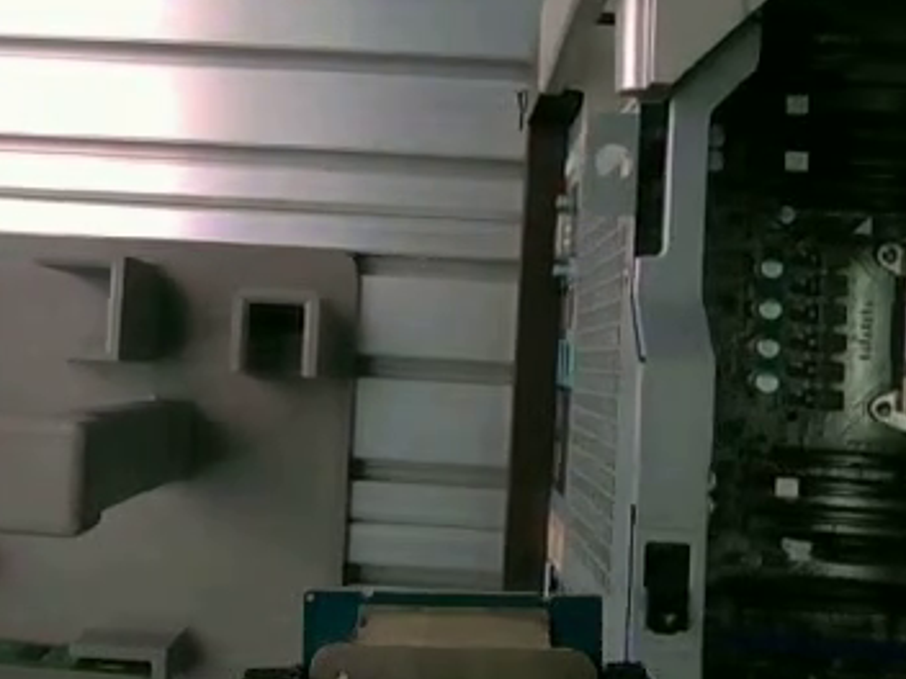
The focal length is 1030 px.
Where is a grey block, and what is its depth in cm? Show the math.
Pixel: (47, 471)
Endpoints: (79, 415), (89, 528)
Span in the image = √((89 - 79)² + (528 - 415)²) = 113 px
Physical span ≈ 2.9 cm
Distance = focal length × physical span / span in the image = 1030 × 2.9 / 113 = 26.4 cm
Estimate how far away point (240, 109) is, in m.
0.406
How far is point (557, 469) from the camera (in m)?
0.357
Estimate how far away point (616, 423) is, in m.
0.252
